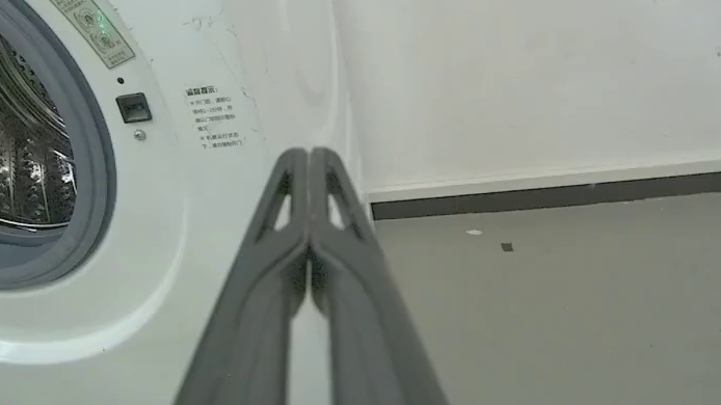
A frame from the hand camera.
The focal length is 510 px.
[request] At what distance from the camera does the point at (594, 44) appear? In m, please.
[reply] 0.806 metres.
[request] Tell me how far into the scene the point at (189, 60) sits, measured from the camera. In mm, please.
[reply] 313 millimetres.
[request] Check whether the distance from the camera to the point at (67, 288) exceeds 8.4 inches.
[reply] Yes.
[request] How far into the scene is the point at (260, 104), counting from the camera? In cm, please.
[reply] 33.7 centimetres.
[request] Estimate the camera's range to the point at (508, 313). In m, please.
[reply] 0.797 metres.
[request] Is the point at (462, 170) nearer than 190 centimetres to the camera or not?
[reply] Yes.
